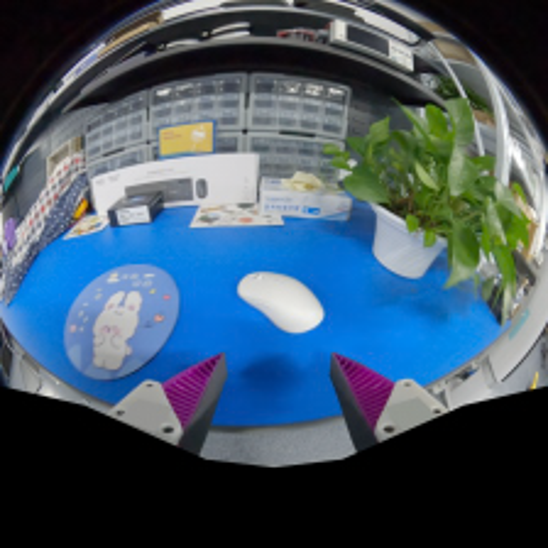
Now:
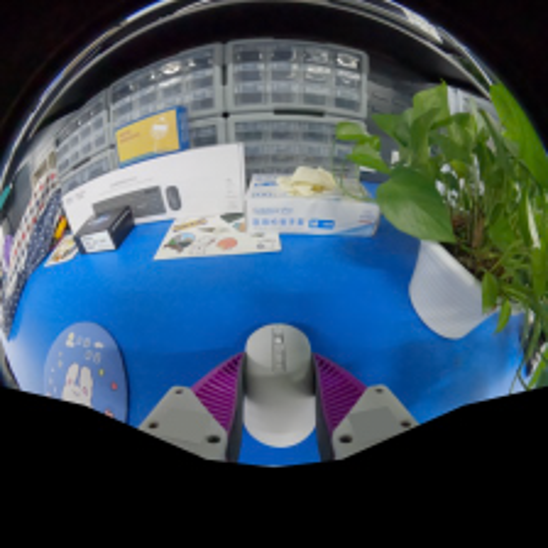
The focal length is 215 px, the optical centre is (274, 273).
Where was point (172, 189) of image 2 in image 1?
[201, 181]
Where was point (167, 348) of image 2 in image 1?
[213, 272]
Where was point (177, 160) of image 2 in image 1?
[209, 159]
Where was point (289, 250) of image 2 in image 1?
[289, 227]
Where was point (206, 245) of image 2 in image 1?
[230, 220]
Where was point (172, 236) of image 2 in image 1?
[201, 214]
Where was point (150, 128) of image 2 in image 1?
[190, 132]
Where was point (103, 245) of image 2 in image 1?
[139, 218]
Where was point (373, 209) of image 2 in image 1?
[346, 201]
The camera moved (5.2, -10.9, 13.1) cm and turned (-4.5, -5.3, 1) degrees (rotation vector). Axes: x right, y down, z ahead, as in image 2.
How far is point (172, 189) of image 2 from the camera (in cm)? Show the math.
In image 1: (201, 181)
Lens distortion: too large to triangulate
Depth by eye ≈ 35.6 cm
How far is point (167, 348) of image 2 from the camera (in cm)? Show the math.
In image 1: (213, 272)
Lens distortion: too large to triangulate
Depth by eye ≈ 20.3 cm
